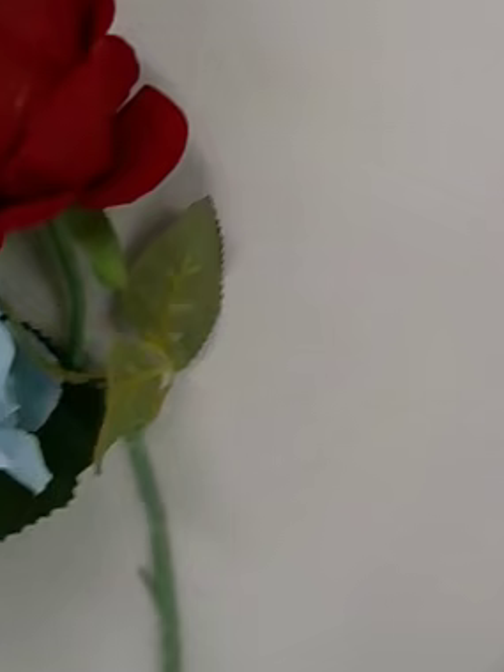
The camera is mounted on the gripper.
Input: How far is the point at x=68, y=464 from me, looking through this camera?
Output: Roughly 21.5 centimeters.
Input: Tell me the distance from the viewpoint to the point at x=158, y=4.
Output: Approximately 22.0 centimeters.
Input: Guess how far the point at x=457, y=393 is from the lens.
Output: Looks like 23.0 centimeters.
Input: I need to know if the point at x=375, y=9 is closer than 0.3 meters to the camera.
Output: yes
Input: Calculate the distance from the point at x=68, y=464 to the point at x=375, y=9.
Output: Best guess: 17.4 centimeters.
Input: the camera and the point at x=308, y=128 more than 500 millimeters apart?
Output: no
